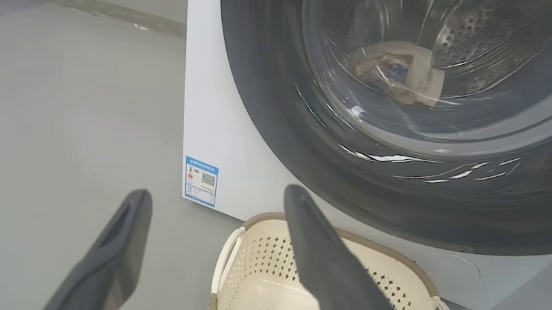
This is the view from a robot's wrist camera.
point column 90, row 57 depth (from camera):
40.1 inches.
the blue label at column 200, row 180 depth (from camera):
24.3 inches.
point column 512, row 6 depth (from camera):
15.4 inches.
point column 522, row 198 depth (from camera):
16.2 inches.
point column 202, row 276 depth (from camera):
22.6 inches.
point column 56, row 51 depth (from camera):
39.6 inches.
